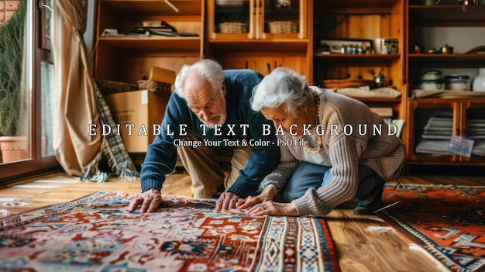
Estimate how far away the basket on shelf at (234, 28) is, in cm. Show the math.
Opposite edges: (217, 27), (247, 27)
Actual size ≈ 27.8 cm
Size in pixels = 247 - 217 = 30 px
Focal length ≈ 390 px
Depth = focal length × actual size / size in pixels = 390 × 27.8 / 30 = 361.4 cm
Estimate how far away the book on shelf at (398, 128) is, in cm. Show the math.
Opposite edges: (398, 119), (398, 137)
Actual size ≈ 14.4 cm
Size in pixels = 137 - 119 = 18 px
Depth = focal length × actual size / size in pixels = 390 × 14.4 / 18 = 312.0 cm
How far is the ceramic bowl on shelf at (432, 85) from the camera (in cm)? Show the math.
Opposite edges: (419, 85), (443, 85)
Actual size ≈ 21.6 cm
Size in pixels = 443 - 419 = 24 px
Depth = focal length × actual size / size in pixels = 390 × 21.6 / 24 = 351.0 cm
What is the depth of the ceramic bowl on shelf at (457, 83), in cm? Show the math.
Opposite edges: (444, 81), (471, 82)
Actual size ≈ 24.3 cm
Size in pixels = √((471 - 444)² + (82 - 81)²) = 27 px
Depth = focal length × actual size / size in pixels = 390 × 24.3 / 27 = 351.0 cm
